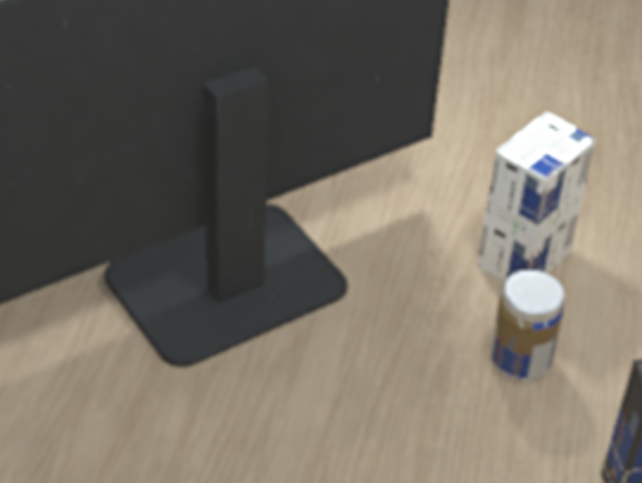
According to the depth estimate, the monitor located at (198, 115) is 4 ft from the camera.
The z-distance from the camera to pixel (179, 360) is 4 ft.
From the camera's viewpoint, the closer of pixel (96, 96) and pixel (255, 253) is pixel (96, 96).
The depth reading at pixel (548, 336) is 4 ft.
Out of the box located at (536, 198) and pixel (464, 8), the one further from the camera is pixel (464, 8).
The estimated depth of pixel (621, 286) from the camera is 5 ft.
